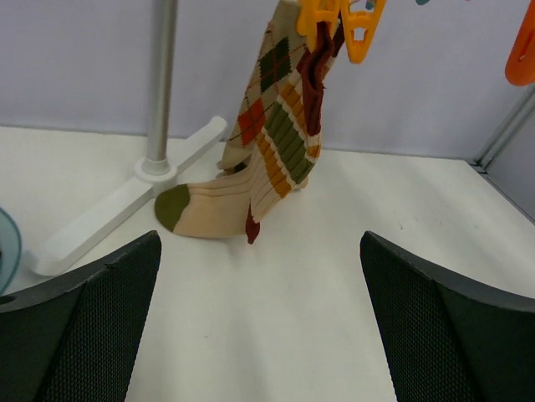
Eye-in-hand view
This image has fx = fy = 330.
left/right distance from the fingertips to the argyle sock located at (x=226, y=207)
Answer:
Left 1.8 inches.
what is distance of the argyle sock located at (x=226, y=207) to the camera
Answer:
15.7 inches.
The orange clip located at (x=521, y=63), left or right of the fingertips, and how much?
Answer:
Right 5.7 inches.
